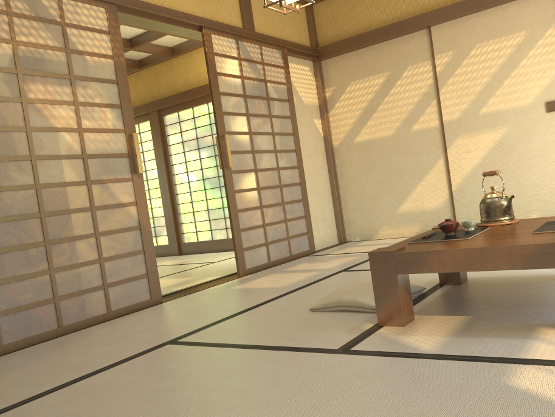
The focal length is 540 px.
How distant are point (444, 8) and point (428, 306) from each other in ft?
13.0

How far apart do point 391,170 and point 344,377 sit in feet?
15.0

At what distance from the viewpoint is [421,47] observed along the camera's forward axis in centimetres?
586

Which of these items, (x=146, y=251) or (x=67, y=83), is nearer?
(x=67, y=83)

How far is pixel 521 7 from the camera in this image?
5.23 m

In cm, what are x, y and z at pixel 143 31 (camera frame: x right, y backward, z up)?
(-174, -708, 229)

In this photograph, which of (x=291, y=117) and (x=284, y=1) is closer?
(x=284, y=1)

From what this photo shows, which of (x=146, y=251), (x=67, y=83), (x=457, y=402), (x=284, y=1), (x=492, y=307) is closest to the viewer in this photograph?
(x=457, y=402)

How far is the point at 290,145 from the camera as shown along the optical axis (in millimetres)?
5783

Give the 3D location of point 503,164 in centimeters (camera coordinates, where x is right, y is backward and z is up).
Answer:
(231, -547, 45)

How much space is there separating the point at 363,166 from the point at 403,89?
99 cm

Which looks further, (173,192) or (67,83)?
(173,192)

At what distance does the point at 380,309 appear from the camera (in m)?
2.48

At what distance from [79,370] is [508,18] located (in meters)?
5.00

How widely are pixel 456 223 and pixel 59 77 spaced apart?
2.70m

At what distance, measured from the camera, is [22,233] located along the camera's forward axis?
3312 mm

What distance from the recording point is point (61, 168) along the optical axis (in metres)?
3.57

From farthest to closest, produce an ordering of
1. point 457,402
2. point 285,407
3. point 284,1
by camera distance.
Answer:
point 284,1 → point 285,407 → point 457,402

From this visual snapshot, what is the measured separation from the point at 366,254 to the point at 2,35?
3.44m

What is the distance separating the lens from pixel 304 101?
6.29m

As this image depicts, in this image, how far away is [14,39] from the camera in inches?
134

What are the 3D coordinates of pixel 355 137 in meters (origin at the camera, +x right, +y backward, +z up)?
(0.93, -6.43, 0.85)

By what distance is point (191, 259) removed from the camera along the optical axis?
7318 millimetres
